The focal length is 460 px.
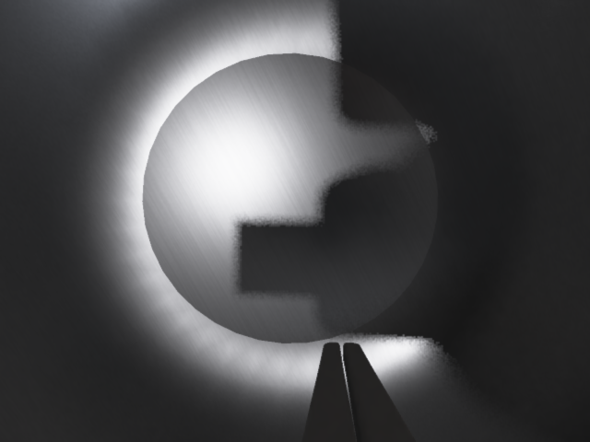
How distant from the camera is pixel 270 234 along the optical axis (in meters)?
0.127

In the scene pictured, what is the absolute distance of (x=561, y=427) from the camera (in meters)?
0.110

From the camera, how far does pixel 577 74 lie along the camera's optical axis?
0.332 feet

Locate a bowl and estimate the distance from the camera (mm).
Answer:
[293,215], 126 mm

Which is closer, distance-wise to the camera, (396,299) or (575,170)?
(575,170)

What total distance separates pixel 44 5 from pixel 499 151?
0.113 meters

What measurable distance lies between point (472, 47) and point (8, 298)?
0.131 meters

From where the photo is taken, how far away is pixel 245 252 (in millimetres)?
129

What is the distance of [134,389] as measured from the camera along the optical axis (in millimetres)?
129

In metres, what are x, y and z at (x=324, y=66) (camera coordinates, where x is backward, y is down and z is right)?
(-0.117, -0.039, 0.007)

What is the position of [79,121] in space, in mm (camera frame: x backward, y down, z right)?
(-117, -26, -55)

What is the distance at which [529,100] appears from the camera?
0.358ft

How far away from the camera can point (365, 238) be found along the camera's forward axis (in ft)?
0.416

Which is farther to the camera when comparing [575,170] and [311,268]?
[311,268]

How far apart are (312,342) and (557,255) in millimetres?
69

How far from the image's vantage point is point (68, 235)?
4.87 inches

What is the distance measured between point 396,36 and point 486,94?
0.086 ft
